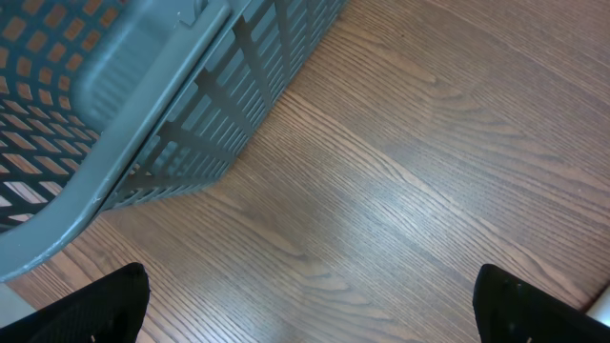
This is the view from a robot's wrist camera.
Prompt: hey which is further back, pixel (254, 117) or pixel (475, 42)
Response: pixel (475, 42)

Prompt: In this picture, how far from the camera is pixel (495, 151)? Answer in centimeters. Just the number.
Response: 38.9

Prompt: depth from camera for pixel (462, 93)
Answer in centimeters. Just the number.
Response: 39.9

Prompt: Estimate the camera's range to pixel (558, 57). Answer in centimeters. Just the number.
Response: 39.6

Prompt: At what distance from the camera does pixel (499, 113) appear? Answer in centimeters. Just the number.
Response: 39.4

